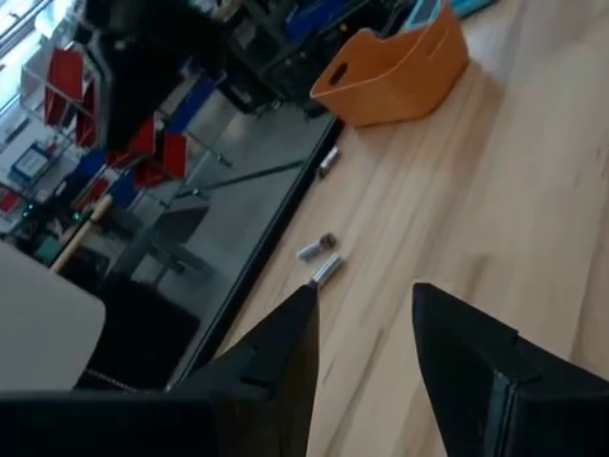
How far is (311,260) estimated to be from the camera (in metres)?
0.481

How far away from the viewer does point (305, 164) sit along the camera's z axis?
624 millimetres

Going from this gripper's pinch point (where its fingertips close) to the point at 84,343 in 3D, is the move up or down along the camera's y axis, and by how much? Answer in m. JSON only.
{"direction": "down", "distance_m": 0.062}

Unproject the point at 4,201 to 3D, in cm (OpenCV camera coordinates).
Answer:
(-272.5, -24.8, 382.2)

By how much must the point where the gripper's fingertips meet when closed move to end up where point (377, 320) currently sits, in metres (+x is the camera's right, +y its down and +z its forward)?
(0.048, 0.059, 0.242)

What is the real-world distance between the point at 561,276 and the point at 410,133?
0.920ft

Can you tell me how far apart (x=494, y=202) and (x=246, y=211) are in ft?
9.226

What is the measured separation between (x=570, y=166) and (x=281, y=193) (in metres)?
2.571

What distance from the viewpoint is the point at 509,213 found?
1.042ft

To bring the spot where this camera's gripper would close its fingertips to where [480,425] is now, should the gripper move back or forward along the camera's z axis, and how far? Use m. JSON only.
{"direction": "back", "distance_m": 0.042}

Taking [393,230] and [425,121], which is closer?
[393,230]

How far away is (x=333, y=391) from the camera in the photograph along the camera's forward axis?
337 mm

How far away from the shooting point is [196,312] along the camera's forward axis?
8.643ft

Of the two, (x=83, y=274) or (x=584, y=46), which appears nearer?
(x=584, y=46)

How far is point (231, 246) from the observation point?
2878 millimetres

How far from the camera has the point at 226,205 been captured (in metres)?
3.493

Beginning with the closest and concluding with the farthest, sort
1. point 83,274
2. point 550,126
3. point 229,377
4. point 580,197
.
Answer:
point 229,377
point 580,197
point 550,126
point 83,274

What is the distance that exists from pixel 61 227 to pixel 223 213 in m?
1.142

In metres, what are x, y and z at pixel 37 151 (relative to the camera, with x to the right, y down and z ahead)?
(-2.447, -0.704, 3.851)

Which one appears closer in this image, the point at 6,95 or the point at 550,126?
the point at 550,126

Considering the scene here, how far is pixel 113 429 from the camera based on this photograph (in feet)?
0.120

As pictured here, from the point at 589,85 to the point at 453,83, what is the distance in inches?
6.88

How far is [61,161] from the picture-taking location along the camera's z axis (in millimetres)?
3831

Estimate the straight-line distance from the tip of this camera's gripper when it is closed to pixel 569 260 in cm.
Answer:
21.9

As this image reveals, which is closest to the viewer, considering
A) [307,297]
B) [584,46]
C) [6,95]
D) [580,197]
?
[307,297]

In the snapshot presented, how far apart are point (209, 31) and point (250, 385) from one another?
0.241 meters

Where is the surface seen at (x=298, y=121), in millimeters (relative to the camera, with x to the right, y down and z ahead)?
(-46, -914, 3518)
